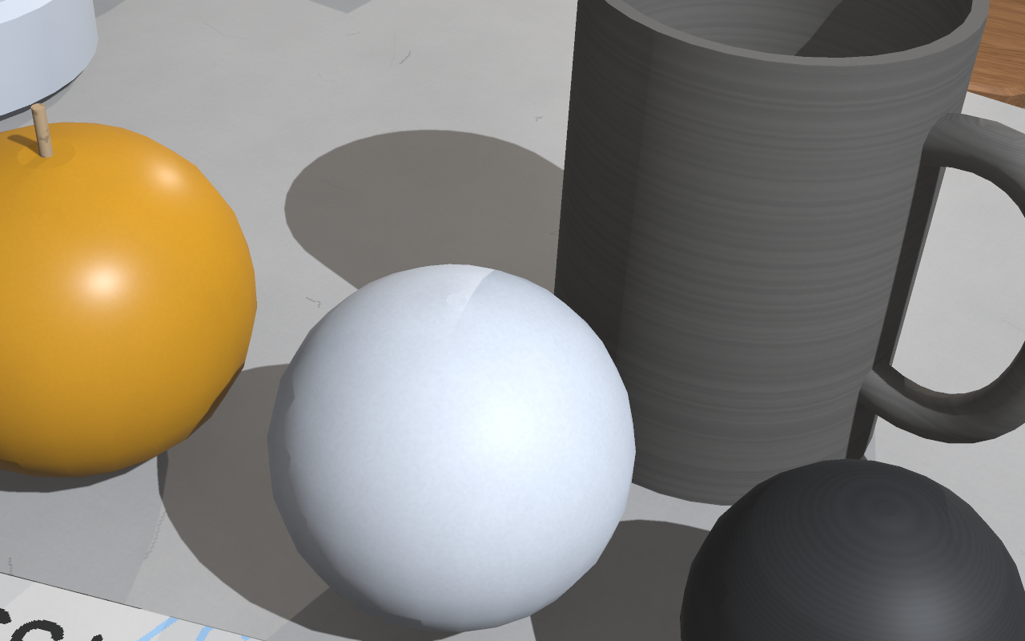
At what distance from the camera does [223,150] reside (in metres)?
0.399

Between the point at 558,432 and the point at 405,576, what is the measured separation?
35 millimetres

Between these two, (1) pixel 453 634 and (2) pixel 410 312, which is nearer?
(2) pixel 410 312

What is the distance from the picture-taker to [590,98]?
26.3cm

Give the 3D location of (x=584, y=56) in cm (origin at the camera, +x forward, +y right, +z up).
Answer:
(26.3, 1.3, 5.0)

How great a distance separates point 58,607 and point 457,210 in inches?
7.08

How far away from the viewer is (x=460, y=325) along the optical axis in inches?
9.11

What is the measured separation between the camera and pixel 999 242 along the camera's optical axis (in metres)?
0.380

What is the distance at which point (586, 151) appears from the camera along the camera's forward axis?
27.0 centimetres

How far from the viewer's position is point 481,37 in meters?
0.464

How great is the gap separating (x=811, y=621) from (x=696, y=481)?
8.5 centimetres

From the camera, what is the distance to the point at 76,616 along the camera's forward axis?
228 mm

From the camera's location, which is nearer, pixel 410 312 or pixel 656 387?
pixel 410 312

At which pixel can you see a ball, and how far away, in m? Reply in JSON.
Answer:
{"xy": [451, 448], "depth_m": 0.223}

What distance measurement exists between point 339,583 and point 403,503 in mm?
25

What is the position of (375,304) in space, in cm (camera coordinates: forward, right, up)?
(23.9, -2.3, 0.3)

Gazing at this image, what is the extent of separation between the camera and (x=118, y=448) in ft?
0.876
